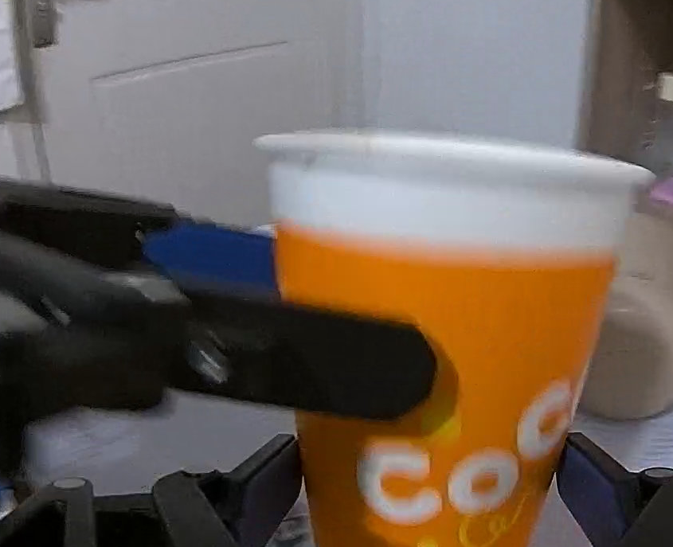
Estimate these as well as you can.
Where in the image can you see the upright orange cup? 451,365
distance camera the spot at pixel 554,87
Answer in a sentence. It's roughly 3.7 ft from the lens.
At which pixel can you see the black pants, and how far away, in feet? No black pants in view, so I can't say.
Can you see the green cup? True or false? False.
